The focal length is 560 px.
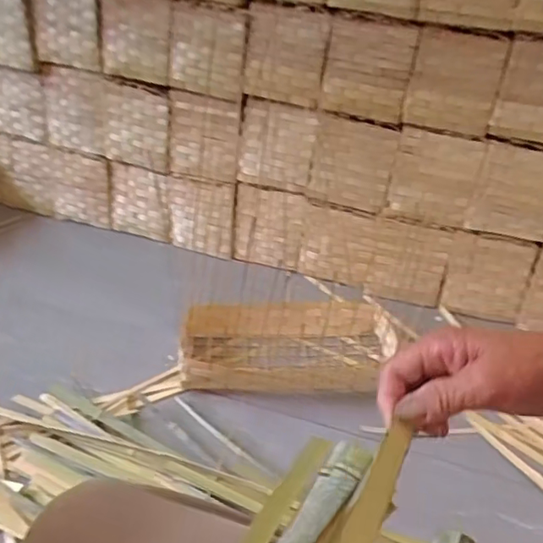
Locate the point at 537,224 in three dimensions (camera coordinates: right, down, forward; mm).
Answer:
(573, -101, 1206)

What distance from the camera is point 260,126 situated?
140.4 centimetres

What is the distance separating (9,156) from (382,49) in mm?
1156

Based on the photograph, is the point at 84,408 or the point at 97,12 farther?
the point at 97,12

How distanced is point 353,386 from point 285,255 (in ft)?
1.59

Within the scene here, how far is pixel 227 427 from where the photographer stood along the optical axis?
1.00 metres

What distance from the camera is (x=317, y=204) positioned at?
1.40 metres

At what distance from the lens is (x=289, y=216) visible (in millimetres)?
1443

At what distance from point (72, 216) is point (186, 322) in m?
0.66

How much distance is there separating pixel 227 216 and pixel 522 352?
1.18 m

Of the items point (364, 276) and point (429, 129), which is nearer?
point (429, 129)

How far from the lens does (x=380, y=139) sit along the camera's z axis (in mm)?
1303

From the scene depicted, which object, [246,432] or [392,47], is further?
[392,47]

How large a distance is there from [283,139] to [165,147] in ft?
1.13

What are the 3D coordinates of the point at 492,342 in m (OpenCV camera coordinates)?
(0.142, 0.046, 0.359)

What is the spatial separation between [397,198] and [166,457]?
0.78 m

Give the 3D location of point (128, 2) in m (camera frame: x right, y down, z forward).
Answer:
(-0.380, -0.712, 1.485)

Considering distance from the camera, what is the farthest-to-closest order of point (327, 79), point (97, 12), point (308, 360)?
point (97, 12) > point (327, 79) > point (308, 360)

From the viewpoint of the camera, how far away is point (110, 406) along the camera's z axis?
3.336 feet

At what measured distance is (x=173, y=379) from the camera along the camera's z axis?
1078 millimetres

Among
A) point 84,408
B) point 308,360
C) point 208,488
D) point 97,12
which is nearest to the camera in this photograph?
point 208,488

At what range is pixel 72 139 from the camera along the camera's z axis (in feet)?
5.30

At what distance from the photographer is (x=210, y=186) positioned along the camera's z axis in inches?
57.94
